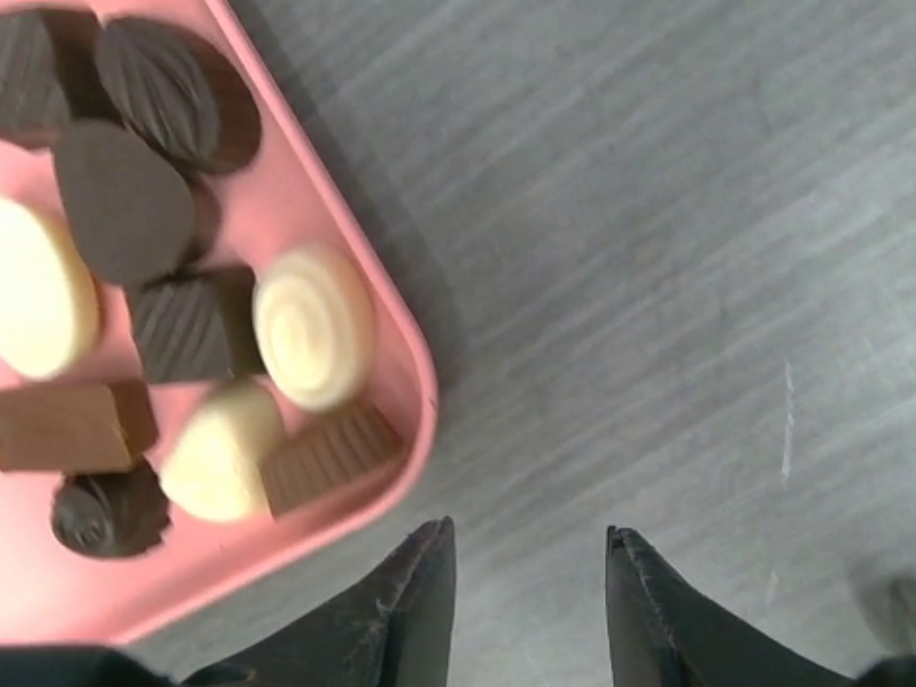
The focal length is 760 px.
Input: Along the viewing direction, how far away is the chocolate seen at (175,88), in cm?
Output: roughly 15 centimeters
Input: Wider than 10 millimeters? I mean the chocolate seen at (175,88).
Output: yes
